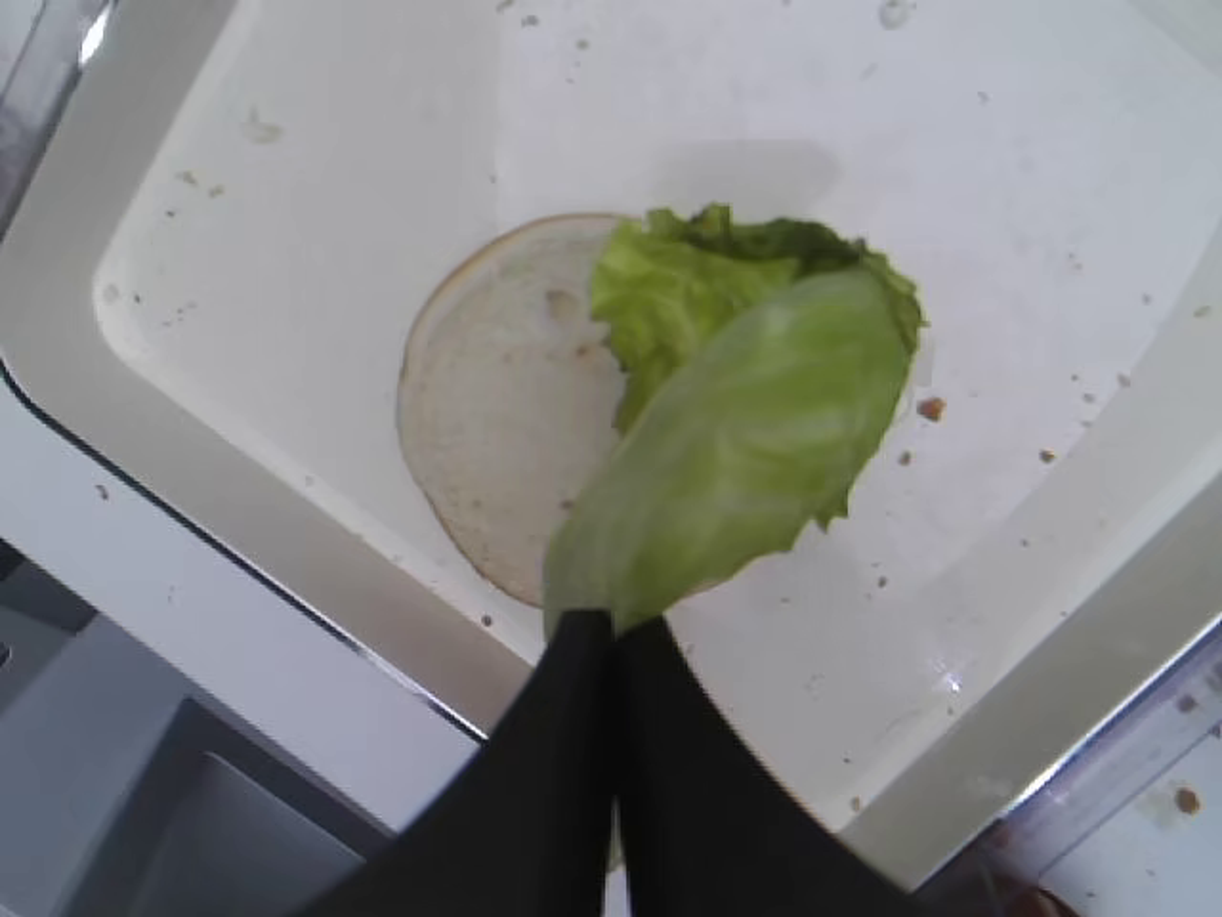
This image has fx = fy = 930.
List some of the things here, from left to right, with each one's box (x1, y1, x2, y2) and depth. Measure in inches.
white tray: [0, 0, 1222, 885], 8.9 in
round white tortilla: [397, 214, 624, 606], 8.3 in

